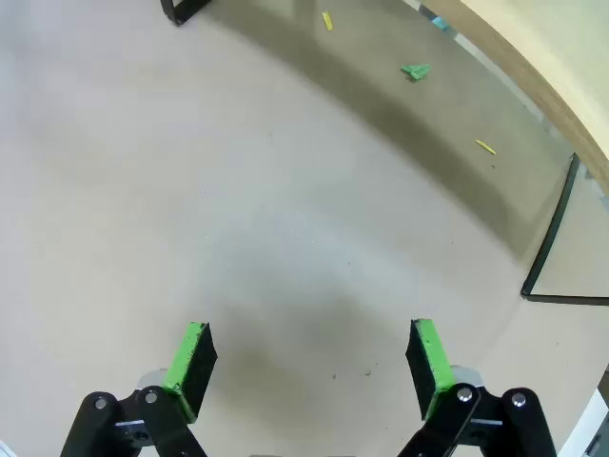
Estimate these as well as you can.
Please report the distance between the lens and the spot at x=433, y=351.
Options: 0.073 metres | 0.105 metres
0.105 metres
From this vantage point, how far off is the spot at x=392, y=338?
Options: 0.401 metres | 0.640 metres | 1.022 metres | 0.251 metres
0.251 metres
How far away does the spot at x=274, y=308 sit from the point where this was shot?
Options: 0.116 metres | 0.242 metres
0.242 metres
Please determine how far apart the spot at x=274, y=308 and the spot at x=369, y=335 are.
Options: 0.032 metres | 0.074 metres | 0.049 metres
0.074 metres
